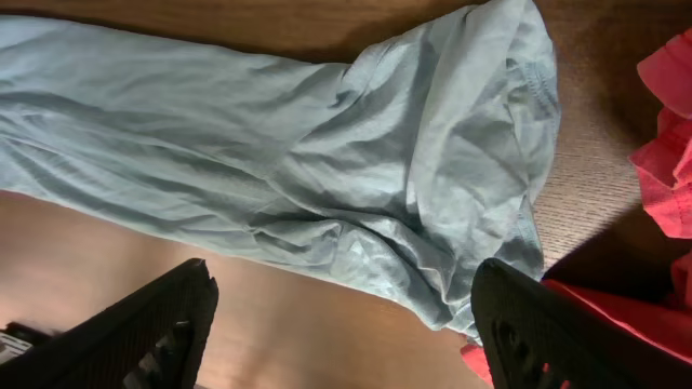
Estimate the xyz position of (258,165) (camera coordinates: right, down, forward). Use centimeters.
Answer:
(-7.0, -2.3, 29.2)

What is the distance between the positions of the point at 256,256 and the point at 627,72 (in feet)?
1.001

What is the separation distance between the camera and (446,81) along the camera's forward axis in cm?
18.2

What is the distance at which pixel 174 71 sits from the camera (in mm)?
287

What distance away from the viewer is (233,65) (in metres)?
0.266

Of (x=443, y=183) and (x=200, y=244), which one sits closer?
(x=443, y=183)

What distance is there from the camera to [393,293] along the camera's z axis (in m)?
0.288

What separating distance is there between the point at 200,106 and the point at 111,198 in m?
0.179

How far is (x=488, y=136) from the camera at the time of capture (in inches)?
7.48

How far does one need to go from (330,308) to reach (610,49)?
0.293 metres

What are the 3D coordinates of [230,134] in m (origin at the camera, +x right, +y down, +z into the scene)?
(-0.094, -0.049, 0.294)

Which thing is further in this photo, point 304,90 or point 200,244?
point 200,244

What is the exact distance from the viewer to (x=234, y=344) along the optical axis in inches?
16.66

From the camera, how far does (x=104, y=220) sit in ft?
1.341

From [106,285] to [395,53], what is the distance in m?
0.480

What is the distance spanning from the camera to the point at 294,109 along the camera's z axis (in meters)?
0.253

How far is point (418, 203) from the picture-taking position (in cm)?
20.8

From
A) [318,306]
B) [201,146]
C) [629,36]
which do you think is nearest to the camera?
[629,36]

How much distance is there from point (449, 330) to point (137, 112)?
0.342 metres

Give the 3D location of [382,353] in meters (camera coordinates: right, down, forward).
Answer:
(0.039, 0.159, 0.347)

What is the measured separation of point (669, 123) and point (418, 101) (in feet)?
0.377

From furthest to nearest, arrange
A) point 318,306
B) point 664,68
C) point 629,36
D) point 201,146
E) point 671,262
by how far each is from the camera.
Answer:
1. point 318,306
2. point 201,146
3. point 671,262
4. point 629,36
5. point 664,68
